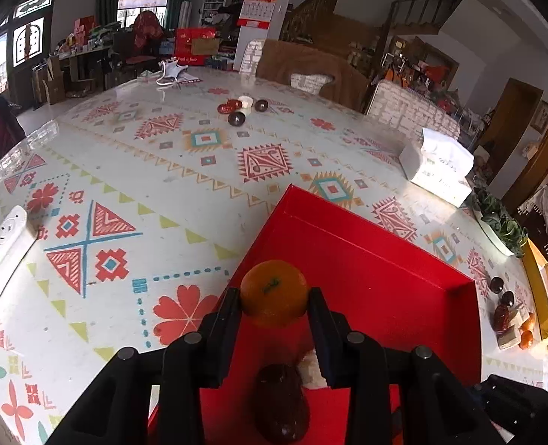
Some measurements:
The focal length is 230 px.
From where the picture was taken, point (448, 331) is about 0.169 metres away.
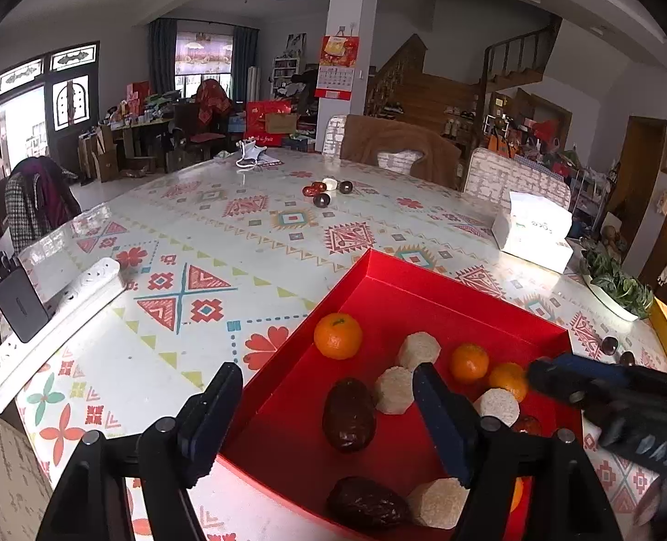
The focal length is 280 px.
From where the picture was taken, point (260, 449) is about 0.143 metres away.
